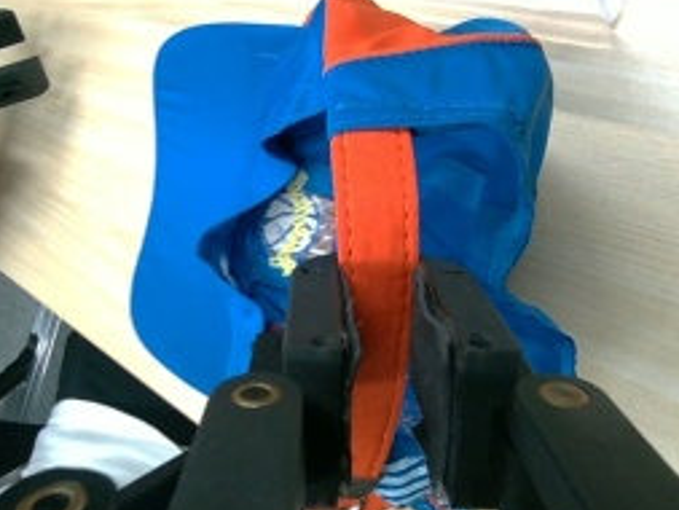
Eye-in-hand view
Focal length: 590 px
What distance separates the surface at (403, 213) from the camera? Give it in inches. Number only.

4.5

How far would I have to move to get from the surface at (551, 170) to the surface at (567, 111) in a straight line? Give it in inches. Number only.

0.8

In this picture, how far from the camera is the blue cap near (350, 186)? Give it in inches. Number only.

4.6

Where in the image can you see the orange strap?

(374, 232)

